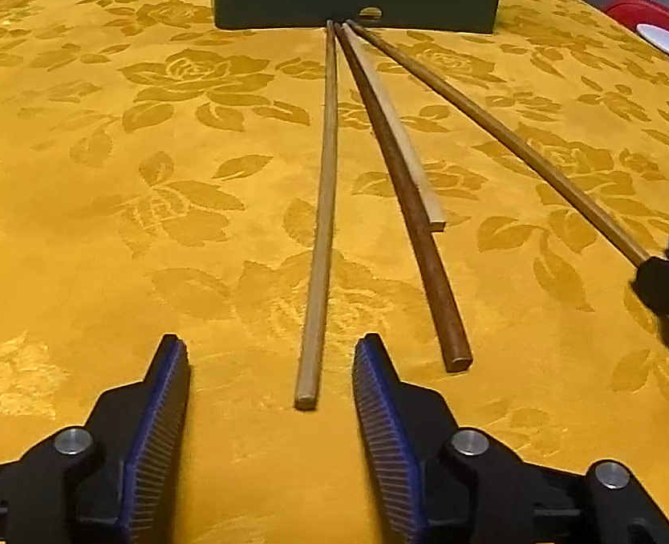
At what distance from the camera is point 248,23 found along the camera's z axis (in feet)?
0.948

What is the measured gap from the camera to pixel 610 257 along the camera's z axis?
0.176 m

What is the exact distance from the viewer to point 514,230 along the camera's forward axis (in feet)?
0.590

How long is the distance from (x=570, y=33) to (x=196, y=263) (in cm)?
39.7

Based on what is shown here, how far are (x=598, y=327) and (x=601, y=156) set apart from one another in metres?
0.120

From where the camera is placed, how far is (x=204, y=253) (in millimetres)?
156

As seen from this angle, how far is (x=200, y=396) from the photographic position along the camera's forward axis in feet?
0.402

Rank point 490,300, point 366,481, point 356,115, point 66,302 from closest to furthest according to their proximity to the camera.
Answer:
1. point 366,481
2. point 66,302
3. point 490,300
4. point 356,115

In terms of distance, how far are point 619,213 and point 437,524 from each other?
18.2 centimetres

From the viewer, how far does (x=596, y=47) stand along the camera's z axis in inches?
14.03

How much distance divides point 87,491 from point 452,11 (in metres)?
0.354

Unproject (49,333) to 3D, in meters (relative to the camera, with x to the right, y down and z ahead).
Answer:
(-0.082, 0.020, 0.127)

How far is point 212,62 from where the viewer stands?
0.252 metres

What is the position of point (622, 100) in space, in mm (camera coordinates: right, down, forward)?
(204, -111, 286)

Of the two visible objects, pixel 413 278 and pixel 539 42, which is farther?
pixel 539 42

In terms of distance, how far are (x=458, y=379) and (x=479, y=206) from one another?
0.260 ft

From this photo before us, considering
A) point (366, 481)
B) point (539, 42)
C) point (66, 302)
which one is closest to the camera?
point (366, 481)

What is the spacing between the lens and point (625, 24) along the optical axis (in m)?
0.676

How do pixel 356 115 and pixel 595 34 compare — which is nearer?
pixel 356 115

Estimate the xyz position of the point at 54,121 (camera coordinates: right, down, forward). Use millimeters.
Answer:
(-133, -71, 201)

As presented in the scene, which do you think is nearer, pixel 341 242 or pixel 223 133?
pixel 341 242

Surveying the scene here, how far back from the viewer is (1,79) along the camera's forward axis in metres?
0.228

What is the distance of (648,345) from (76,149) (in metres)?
0.239
